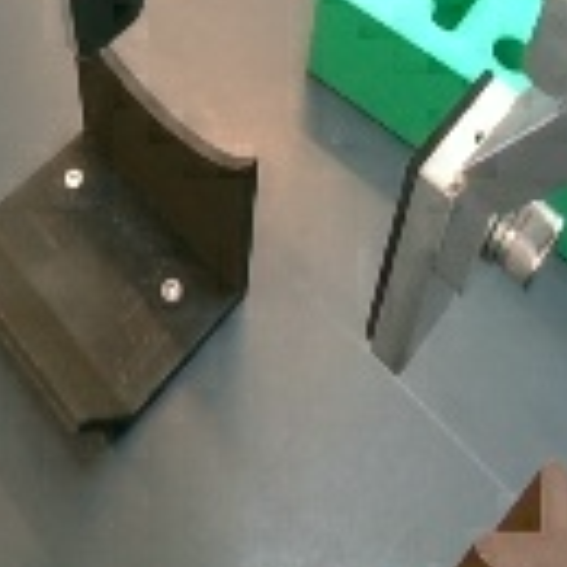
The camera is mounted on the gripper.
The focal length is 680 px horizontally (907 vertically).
> At what distance from the camera does point [372, 111] appear, in cm? Number only.
40.7
> Could you estimate how far point [181, 272] is from the camera, in cm? Number only.
33.8
> What's the distance from my viewpoint to point [37, 499], in cm? Number only.
28.6
> Camera distance of point [564, 508], in cm? Number only.
20.3
> Can you tell how far point [481, 351] is from the camera, in cm? Number only.
34.6
